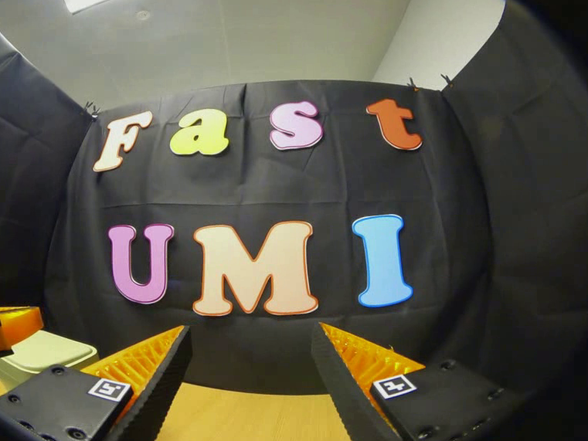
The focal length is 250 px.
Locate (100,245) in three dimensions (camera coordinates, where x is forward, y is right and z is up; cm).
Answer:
(70.8, -71.8, -11.3)

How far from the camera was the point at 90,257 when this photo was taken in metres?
0.69

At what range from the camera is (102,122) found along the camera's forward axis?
88.6cm

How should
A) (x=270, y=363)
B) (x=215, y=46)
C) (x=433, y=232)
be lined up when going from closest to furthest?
(x=270, y=363)
(x=433, y=232)
(x=215, y=46)

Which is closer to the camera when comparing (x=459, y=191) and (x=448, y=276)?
(x=448, y=276)

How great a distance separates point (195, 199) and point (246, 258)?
0.939 ft

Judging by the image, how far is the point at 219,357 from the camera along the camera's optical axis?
0.65 meters

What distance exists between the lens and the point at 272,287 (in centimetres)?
71.2

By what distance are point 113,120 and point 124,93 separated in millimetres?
1788

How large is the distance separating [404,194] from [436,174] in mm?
184

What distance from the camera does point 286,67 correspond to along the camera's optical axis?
6.799 ft

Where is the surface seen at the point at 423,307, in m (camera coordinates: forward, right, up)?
(0.672, 0.429, -0.312)

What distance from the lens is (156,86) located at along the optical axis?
198.4 centimetres

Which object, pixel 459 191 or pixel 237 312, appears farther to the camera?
pixel 459 191

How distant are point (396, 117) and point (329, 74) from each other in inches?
73.66

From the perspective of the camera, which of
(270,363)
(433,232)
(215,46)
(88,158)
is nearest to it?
(270,363)

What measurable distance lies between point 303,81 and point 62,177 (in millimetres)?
1246

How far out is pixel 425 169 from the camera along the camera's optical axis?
2.663ft

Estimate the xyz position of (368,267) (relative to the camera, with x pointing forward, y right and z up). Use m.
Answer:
(0.721, 0.234, -0.163)

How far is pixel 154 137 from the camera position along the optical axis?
853mm

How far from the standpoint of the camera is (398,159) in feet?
2.73

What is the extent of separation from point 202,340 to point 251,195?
0.57m

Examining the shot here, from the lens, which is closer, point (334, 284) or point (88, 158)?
point (334, 284)
